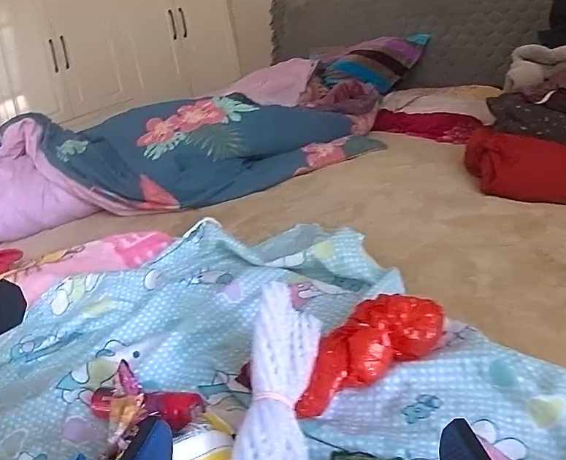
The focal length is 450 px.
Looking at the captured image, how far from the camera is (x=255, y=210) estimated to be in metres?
0.84

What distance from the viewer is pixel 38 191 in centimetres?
107.9

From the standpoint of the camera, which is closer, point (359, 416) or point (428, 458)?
point (428, 458)

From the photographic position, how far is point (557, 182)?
61.9cm

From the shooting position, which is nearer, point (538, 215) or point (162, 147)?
point (538, 215)

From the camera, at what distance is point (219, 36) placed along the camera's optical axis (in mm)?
2977

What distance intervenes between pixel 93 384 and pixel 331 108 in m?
1.05

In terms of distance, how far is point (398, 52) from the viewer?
1525 mm

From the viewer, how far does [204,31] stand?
9.532 ft

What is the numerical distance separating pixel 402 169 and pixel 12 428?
2.778 ft

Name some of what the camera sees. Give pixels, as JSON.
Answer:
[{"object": "white foam net", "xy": [270, 409]}]

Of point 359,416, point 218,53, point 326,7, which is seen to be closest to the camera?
point 359,416

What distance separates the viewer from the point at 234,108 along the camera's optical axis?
3.379 ft

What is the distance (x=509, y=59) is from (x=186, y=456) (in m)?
1.47

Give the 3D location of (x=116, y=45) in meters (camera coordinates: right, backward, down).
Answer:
(-1.065, -2.591, -1.226)

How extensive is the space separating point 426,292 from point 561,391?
0.21m

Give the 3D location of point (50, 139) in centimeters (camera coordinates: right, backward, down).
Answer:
(-67.4, -117.3, -29.1)

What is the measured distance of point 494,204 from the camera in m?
0.66
